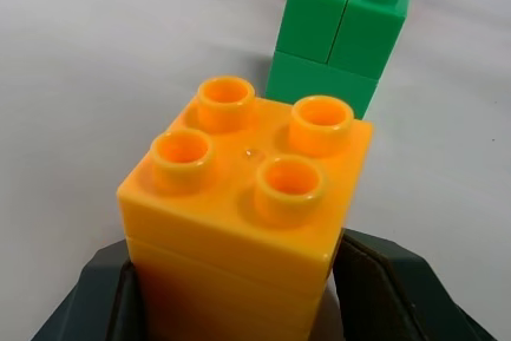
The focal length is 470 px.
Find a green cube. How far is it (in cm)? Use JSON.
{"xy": [295, 77], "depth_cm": 14.0}
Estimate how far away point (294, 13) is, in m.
0.128
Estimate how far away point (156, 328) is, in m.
0.093
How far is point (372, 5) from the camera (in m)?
0.120
